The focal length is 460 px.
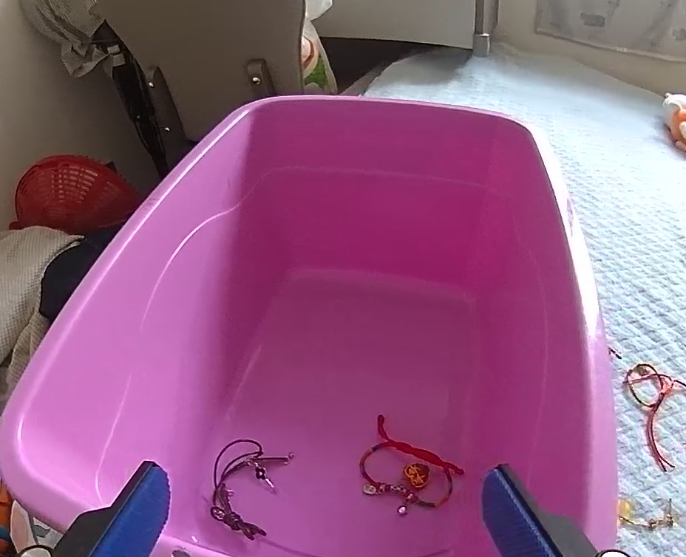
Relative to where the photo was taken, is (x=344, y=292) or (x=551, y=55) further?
(x=551, y=55)

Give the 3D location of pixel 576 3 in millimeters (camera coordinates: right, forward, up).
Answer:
(660, 1000, 816)

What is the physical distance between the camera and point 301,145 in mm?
387

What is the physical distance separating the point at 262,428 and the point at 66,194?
2.654 ft

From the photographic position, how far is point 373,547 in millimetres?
275

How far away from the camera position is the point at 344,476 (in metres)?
0.31

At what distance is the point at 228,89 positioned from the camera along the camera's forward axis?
0.84m

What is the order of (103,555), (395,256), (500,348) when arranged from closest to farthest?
1. (103,555)
2. (500,348)
3. (395,256)

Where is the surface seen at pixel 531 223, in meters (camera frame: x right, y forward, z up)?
(0.128, 0.291, 0.041)

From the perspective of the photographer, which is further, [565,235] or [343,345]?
[343,345]

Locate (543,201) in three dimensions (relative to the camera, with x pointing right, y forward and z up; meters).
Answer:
(0.128, 0.269, 0.053)

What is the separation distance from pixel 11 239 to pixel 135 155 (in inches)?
24.99

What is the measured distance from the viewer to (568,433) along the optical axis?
16.0cm

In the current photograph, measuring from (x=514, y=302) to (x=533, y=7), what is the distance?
1.21 m

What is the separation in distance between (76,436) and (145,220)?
129 millimetres

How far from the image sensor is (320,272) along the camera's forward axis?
467mm

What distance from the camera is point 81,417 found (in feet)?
0.63

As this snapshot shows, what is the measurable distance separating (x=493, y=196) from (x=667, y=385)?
25.4 centimetres

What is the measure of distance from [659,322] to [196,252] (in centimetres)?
46.8

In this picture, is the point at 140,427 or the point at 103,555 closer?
the point at 103,555

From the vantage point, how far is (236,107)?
87.4 cm

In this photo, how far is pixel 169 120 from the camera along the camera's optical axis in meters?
0.96

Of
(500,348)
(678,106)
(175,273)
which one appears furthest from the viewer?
(678,106)
